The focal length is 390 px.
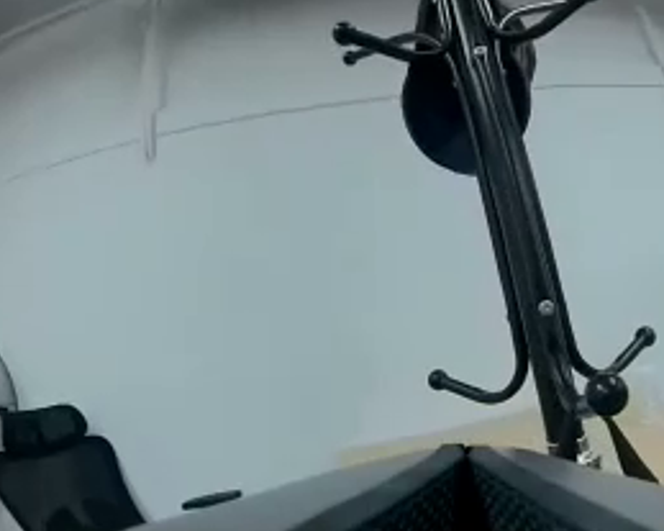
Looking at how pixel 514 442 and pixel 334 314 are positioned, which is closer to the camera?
pixel 514 442

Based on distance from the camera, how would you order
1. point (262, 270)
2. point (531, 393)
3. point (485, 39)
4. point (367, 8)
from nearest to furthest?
1. point (485, 39)
2. point (531, 393)
3. point (262, 270)
4. point (367, 8)

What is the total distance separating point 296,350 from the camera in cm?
144.5

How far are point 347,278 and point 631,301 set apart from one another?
1.18m

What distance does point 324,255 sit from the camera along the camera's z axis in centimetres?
150.2

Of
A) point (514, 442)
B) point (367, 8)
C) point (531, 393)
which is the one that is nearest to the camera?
point (514, 442)

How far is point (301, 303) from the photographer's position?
1.48 m

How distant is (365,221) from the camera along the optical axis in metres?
1.50

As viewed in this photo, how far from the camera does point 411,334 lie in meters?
1.39

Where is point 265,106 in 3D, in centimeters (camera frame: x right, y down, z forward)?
(-31.2, -68.5, 167.7)

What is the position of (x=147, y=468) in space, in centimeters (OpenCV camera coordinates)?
(-75.1, 76.6, 144.3)

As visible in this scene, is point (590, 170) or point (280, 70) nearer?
point (590, 170)

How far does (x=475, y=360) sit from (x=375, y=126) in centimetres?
103.6

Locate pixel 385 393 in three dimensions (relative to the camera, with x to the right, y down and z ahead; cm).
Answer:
(17.9, 46.6, 136.4)

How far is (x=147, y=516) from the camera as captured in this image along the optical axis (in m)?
1.40

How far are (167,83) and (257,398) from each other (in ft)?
4.80

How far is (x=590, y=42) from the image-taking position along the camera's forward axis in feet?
4.99

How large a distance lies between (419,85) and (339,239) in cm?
113.9

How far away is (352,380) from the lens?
1.39 metres

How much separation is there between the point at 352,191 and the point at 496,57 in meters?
1.23

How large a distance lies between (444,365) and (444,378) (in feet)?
3.46

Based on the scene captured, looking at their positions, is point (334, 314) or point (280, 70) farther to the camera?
point (280, 70)

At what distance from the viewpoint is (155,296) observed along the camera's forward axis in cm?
156.6
